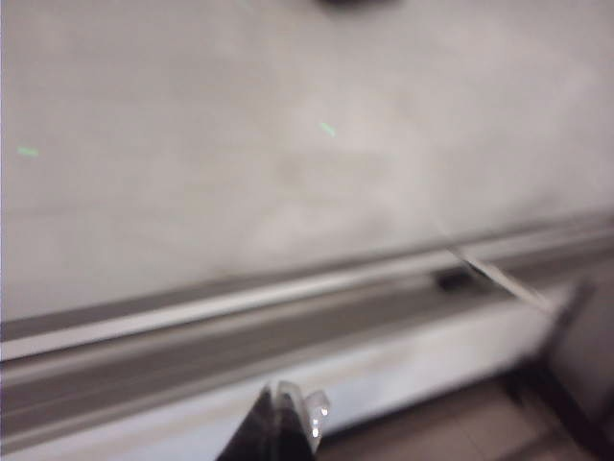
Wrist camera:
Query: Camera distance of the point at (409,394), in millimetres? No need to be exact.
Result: 1307
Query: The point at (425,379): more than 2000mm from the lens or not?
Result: No
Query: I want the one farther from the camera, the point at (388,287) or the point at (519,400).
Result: point at (519,400)
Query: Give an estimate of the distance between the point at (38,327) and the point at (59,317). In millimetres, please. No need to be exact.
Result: 15
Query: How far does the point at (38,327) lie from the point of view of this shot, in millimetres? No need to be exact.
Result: 315
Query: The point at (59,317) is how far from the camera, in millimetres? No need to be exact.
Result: 319
